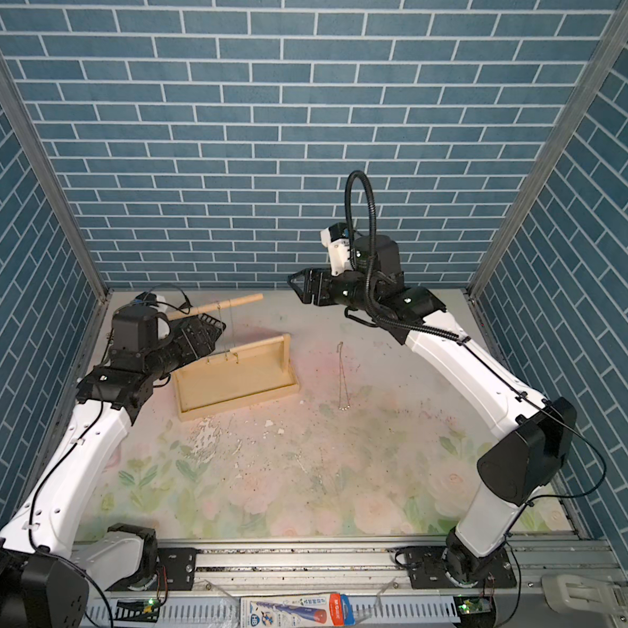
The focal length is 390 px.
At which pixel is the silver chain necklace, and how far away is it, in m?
(344, 396), 0.999 m
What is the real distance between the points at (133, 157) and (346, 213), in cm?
58.3
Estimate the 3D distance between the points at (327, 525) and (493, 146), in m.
0.933
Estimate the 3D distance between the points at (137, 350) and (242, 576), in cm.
50.3
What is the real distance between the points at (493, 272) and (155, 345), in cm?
104.0
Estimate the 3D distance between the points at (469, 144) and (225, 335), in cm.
77.1
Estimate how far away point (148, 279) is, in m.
1.247
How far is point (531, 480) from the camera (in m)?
0.470
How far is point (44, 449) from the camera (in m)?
0.955
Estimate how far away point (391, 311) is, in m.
0.579
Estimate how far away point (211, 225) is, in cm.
108.4
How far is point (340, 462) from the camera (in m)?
0.902
